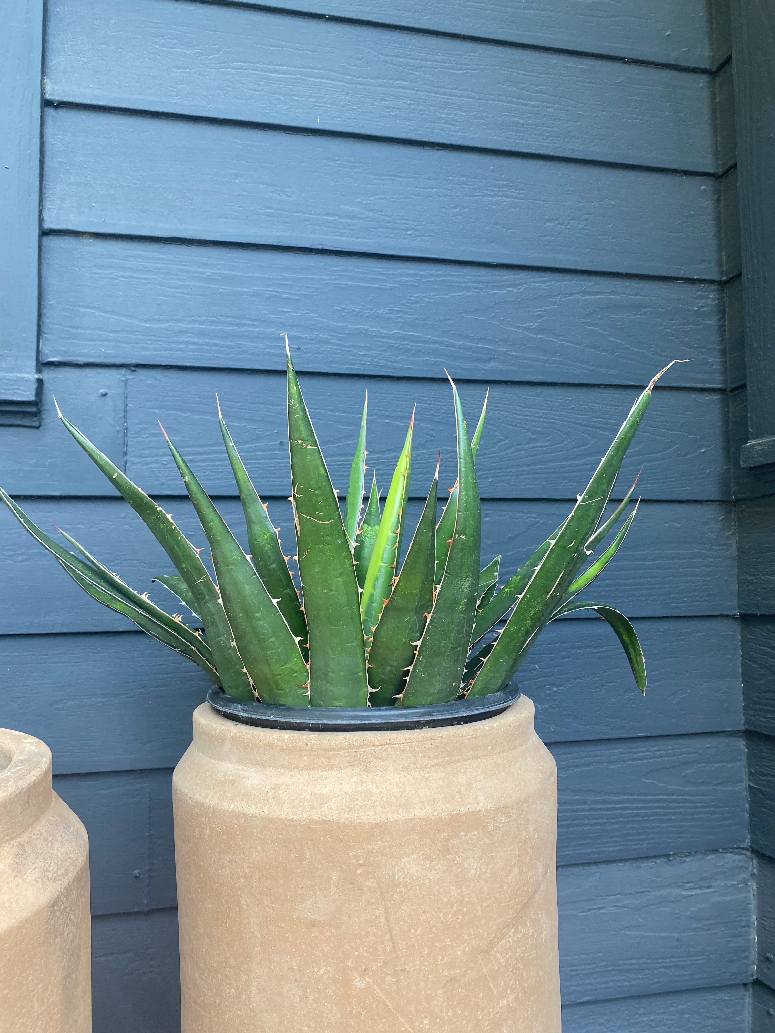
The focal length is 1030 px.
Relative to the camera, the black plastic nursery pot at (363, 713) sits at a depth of 1.09 m.
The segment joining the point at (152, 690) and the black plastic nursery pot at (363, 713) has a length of 0.61 m.
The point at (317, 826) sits 1.04 m from the camera.
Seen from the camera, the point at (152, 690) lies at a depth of 1.59 m.
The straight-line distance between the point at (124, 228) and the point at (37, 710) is 0.75 m.
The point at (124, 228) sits 1.61 m from the camera.
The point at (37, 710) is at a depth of 1.54 m.
